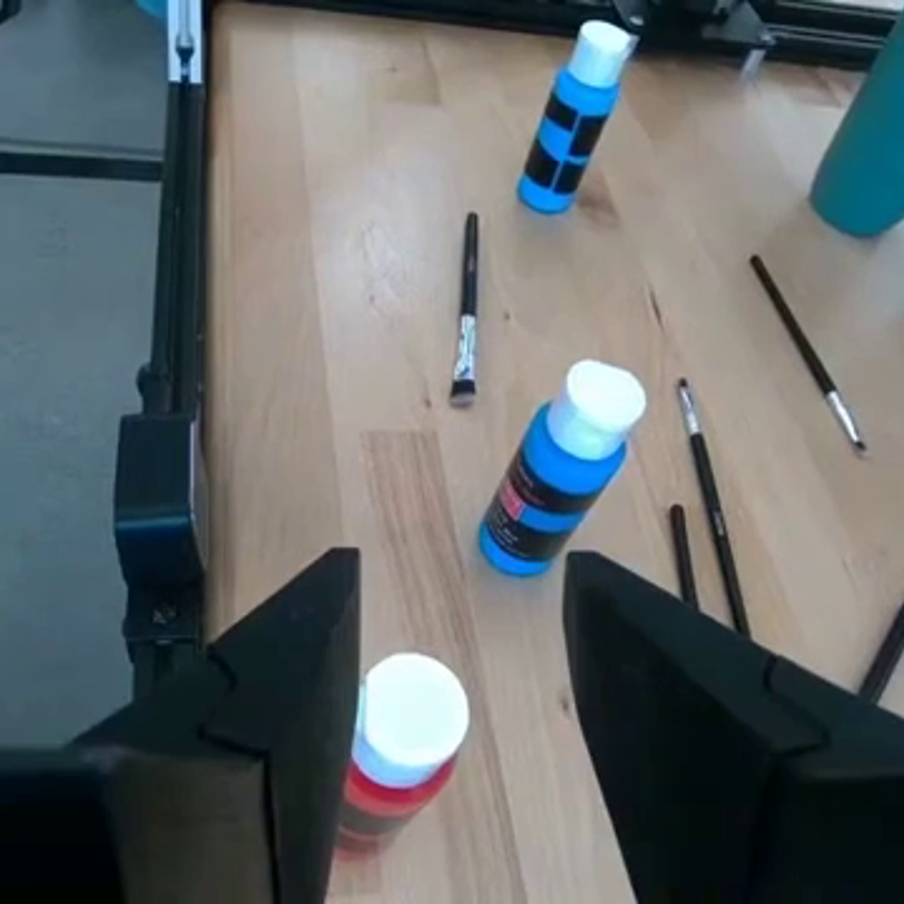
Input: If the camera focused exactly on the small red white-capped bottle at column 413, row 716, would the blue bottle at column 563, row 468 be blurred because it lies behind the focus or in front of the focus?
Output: Behind the focus.
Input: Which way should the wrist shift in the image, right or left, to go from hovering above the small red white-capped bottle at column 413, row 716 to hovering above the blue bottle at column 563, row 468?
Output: Right.
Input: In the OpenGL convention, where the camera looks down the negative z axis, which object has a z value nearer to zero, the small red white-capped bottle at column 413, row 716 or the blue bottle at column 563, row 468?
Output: The small red white-capped bottle.
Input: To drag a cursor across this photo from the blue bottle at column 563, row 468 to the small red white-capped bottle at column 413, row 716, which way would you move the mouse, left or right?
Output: Left.
